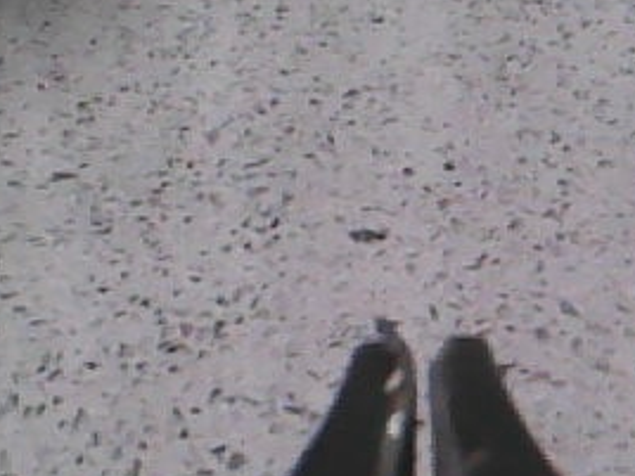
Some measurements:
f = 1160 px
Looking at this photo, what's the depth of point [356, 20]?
23.9cm
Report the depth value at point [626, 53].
22.8cm
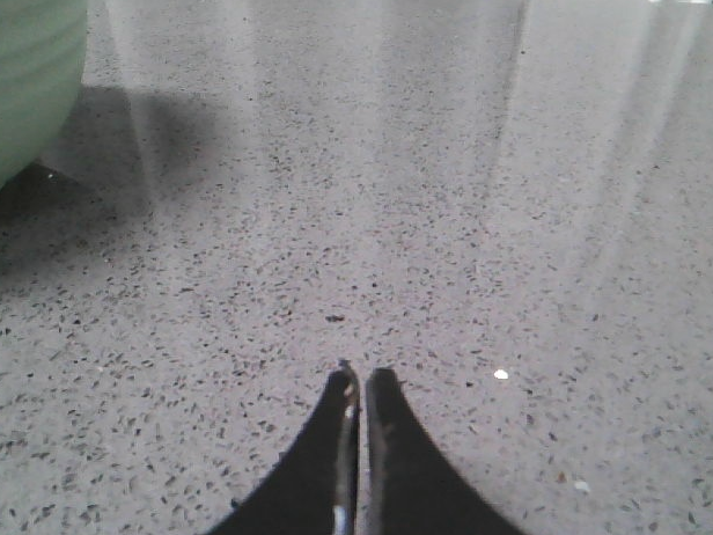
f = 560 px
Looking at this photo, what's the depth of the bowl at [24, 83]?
19.1cm
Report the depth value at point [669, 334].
19.0cm
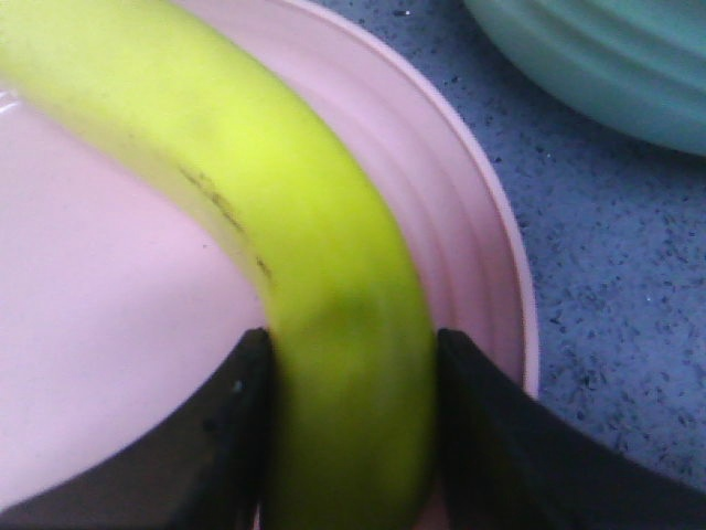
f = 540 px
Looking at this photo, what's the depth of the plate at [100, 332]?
14.2cm
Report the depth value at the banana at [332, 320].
10.4cm
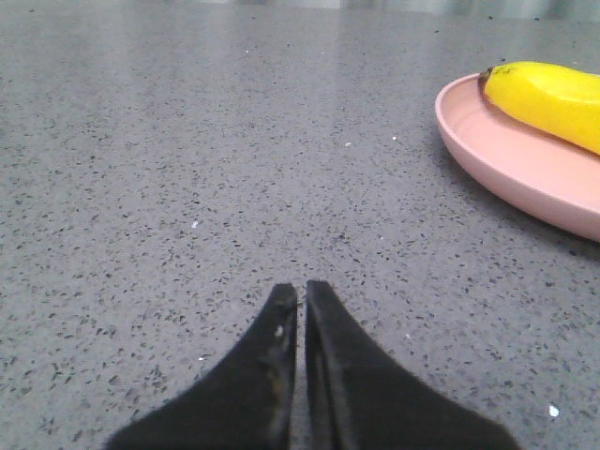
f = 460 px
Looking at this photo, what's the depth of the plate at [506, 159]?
27.7cm
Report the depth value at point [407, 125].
32.1cm
